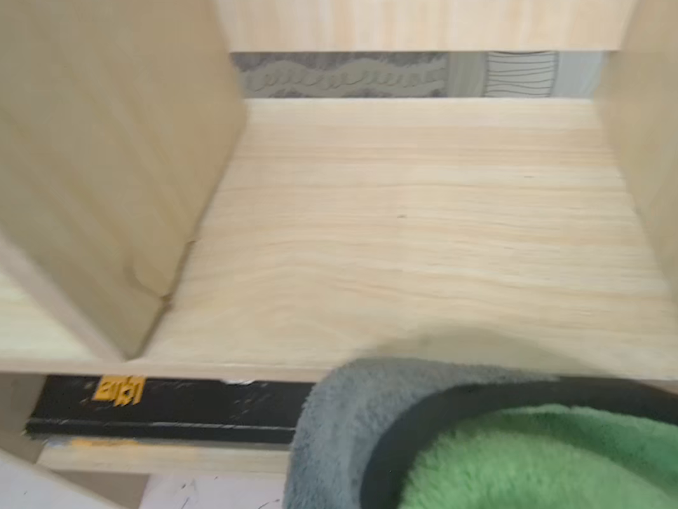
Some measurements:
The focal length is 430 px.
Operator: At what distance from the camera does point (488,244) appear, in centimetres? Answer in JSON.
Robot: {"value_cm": 17.0}
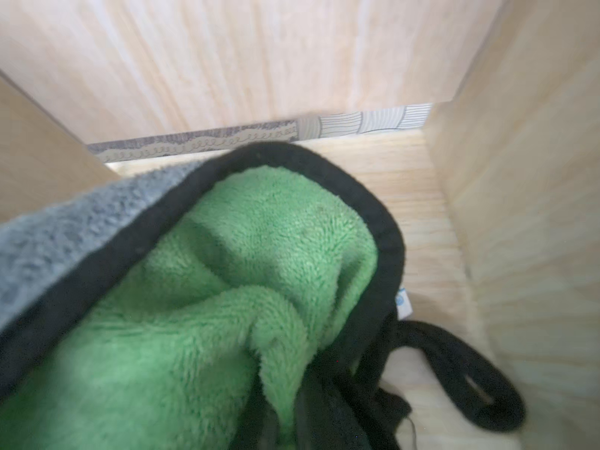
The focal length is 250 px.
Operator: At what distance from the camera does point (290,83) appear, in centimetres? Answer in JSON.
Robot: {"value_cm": 10.9}
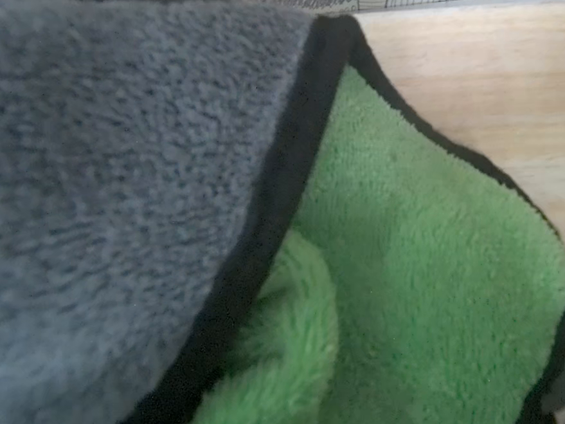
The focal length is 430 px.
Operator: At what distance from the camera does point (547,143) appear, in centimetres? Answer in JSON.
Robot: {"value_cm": 11.6}
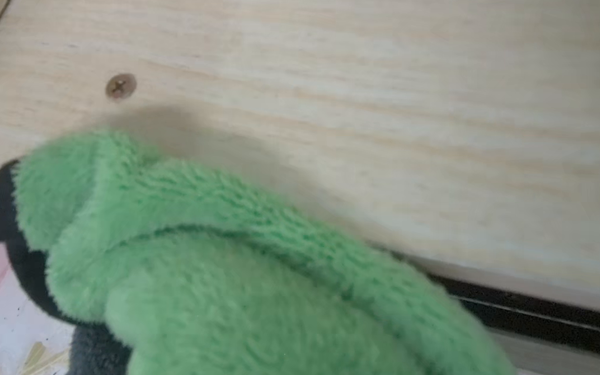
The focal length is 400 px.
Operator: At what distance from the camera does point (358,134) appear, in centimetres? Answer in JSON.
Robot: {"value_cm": 9.6}
